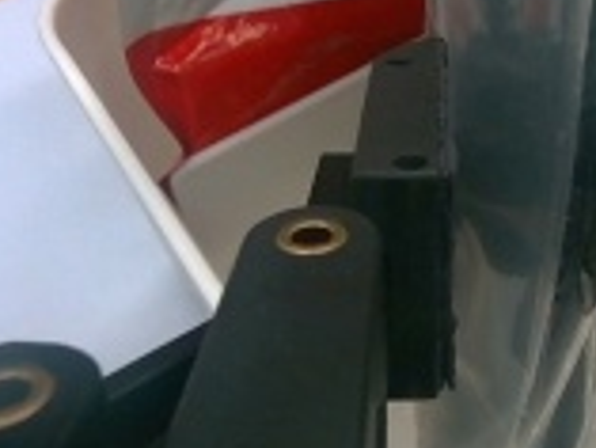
Input: Based on this photo, what's the distance between point (x=465, y=309) and point (x=430, y=218) in inches? Format: JSON
Output: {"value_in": 0.6}
Input: Camera distance of point (x=100, y=130) in inches? Format: JSON
Output: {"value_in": 6.2}
Input: Give the depth of point (x=358, y=17) relative to the camera. In inches, please. Format: JSON
Output: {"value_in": 7.6}
Input: Which sits closer to the camera, point (x=324, y=362) or point (x=571, y=203), in this frame? Format: JSON
Output: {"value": "point (x=324, y=362)"}
Input: How far does point (x=438, y=313) lie from the point of view of this shot in inches? Format: JSON
Output: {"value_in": 3.4}
Input: How distant is point (x=571, y=203) from point (x=358, y=17) in inches? Format: JSON
Output: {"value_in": 4.7}
Input: What is the depth value of point (x=430, y=218) in inches? Format: JSON
Output: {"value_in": 3.2}
Input: Check whether the distance from the camera to point (x=465, y=309) is below 1.8 inches. Format: JSON
Output: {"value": false}
